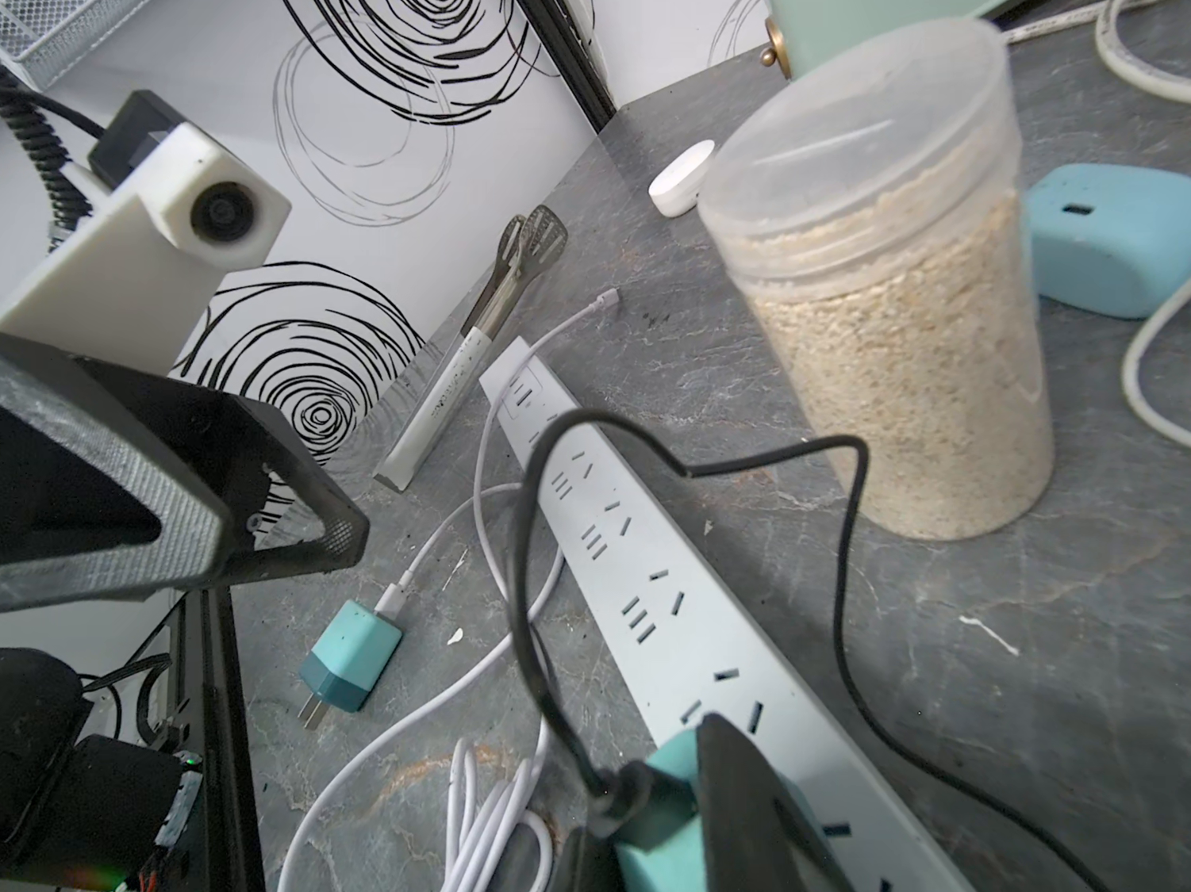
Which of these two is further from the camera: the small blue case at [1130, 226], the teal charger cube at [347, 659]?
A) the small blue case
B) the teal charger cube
B
